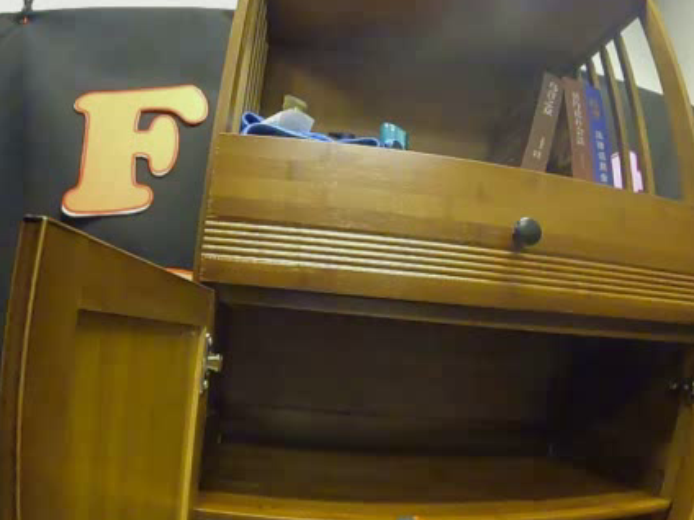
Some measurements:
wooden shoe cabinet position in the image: (464, 237)
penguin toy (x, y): not found
